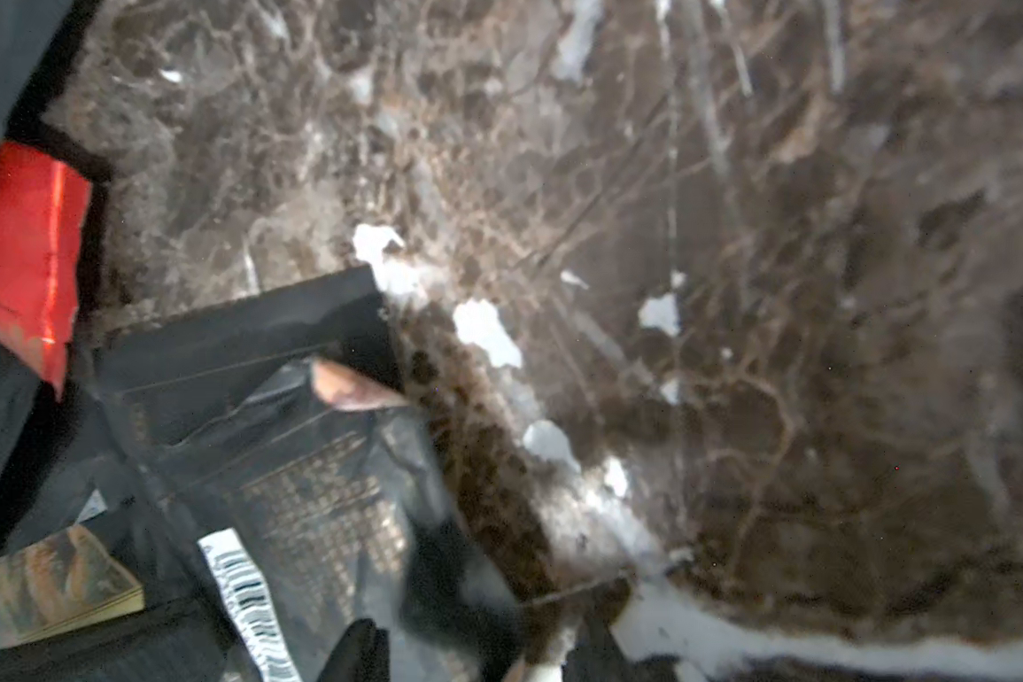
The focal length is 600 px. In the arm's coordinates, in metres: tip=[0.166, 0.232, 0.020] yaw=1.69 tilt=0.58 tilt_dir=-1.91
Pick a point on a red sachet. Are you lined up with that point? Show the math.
Red sachet: pixel (6, 250)
Spot straight below the gripper: (470, 638)
Error right in the image ~ -0.126 m
Error up in the image ~ 0.049 m
Image right, in the arm's axes = (cos(yaw), sin(yaw)) = (cos(1.69), sin(1.69)) = (-0.119, 0.993)
Image up, in the arm's axes = (-sin(yaw), cos(yaw)) = (-0.993, -0.119)
Move = error right * image right + error up * image up = -0.126 * (-0.119, 0.993) + 0.049 * (-0.993, -0.119) = (-0.034, -0.131) m
Target = tip + move = (0.166, 0.232) + (-0.034, -0.131) = (0.132, 0.101) m
Distance to move = sqrt((-0.034)**2 + (-0.131)**2) = 0.135 m
Lined up (within 0.02 m)? 0.135 >= 0.02, so no
